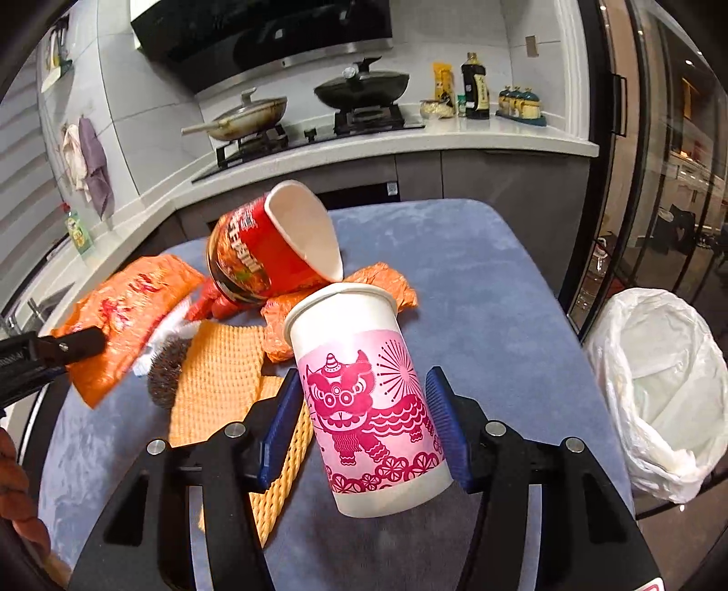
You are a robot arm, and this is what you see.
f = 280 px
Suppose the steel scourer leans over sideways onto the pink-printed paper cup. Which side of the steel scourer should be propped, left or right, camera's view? right
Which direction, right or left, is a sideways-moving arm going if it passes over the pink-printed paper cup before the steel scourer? left
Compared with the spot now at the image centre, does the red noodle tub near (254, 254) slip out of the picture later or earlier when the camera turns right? earlier
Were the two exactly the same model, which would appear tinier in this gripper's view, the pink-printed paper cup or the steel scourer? the steel scourer
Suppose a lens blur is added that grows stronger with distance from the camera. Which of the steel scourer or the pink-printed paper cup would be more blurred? the steel scourer
